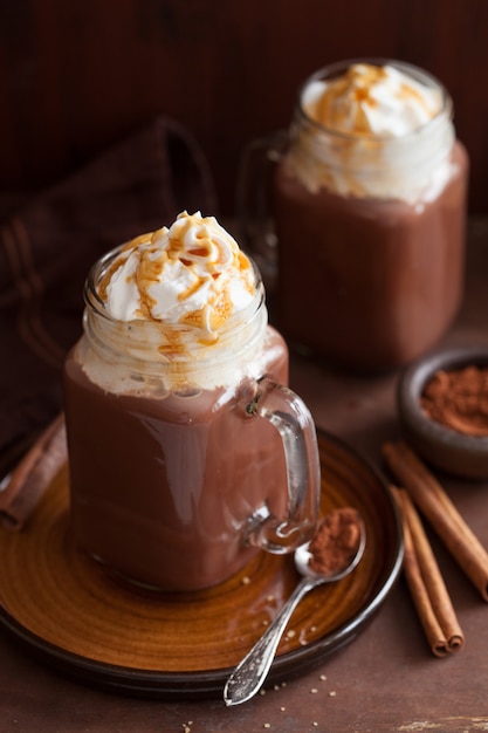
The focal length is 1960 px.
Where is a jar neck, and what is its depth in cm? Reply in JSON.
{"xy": [170, 344], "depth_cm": 75.8}
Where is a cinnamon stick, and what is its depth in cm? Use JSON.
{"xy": [427, 583], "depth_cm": 83.2}
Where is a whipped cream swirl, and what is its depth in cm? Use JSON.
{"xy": [180, 276], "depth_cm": 75.6}
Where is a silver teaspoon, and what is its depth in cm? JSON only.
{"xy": [275, 630], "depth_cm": 79.9}
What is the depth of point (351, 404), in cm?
94.8
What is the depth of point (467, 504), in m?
0.882
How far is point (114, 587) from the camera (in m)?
0.830
